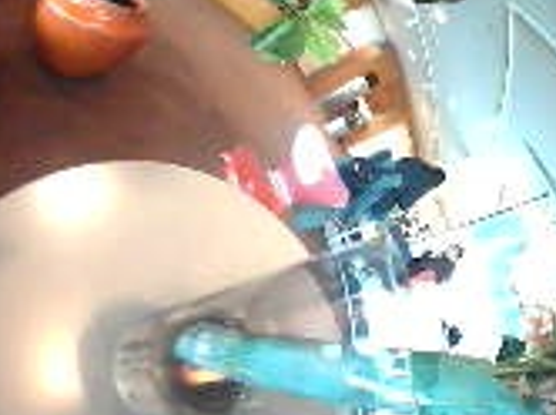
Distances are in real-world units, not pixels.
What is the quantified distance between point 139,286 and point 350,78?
22.721ft

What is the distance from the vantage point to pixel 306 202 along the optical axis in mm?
1444

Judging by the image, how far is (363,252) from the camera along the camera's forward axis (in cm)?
10.9

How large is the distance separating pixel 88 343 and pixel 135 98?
173.6cm

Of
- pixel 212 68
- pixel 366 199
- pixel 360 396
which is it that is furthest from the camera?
pixel 212 68

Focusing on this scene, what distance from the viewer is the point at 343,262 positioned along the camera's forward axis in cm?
11.0

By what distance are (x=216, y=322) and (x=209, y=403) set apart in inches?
1.86

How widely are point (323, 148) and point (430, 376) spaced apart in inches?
52.74

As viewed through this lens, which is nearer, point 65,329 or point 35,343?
point 35,343

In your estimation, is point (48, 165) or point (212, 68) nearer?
point (48, 165)

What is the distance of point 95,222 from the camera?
0.232 m

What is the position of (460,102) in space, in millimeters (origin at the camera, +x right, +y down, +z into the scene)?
(3291, -2147, 4024)

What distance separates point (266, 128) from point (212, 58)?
1.073 m

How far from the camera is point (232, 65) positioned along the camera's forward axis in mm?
3290

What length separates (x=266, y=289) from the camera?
0.402 feet

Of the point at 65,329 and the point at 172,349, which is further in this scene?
the point at 65,329

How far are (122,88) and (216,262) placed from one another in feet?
5.381

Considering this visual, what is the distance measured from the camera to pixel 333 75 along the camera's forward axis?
6102mm

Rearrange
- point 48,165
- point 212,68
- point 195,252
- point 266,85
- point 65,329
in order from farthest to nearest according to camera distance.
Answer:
point 266,85
point 212,68
point 48,165
point 195,252
point 65,329

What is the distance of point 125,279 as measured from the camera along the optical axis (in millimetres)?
229

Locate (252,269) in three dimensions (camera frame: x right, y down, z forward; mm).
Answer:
(-42, 104, 416)

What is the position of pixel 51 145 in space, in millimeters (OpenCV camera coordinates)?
(-976, -353, 879)

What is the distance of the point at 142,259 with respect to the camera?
10.13 inches
